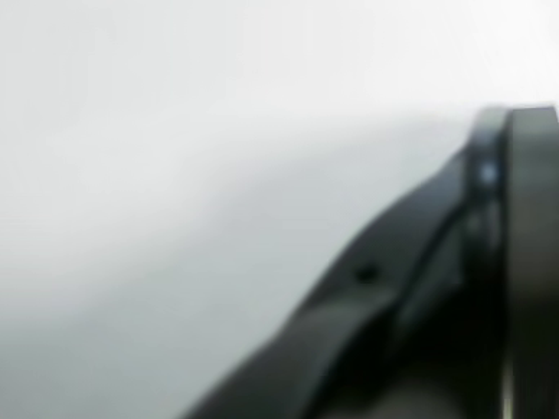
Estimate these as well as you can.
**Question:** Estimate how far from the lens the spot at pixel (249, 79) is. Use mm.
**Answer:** approx. 129 millimeters

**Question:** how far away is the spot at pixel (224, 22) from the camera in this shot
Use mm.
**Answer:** approx. 130 millimeters

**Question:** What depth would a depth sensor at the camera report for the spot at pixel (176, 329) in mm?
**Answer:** approx. 134 millimeters

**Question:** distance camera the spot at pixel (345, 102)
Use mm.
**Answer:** approx. 126 millimeters

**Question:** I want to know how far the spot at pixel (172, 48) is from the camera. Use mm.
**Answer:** approx. 132 millimeters

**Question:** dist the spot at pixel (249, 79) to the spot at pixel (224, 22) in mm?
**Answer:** approx. 10 millimeters

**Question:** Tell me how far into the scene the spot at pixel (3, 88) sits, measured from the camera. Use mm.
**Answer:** approx. 138 millimeters

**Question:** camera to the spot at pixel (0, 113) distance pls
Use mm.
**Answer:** approx. 138 millimeters

